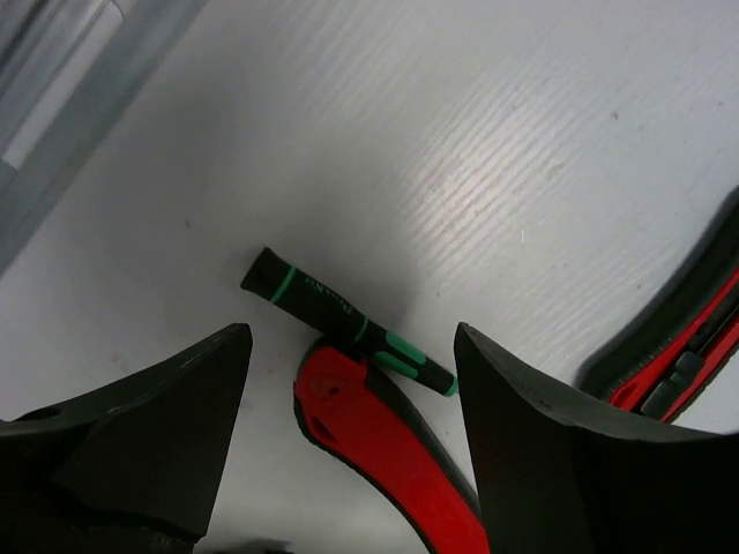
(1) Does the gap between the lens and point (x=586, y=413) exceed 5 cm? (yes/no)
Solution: yes
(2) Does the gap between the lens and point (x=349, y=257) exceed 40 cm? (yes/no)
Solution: no
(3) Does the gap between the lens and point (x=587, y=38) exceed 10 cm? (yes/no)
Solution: yes
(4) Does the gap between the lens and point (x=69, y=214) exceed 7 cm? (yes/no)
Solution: yes
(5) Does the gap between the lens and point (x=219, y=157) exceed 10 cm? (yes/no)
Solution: yes
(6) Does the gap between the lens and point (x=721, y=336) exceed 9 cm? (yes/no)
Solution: yes
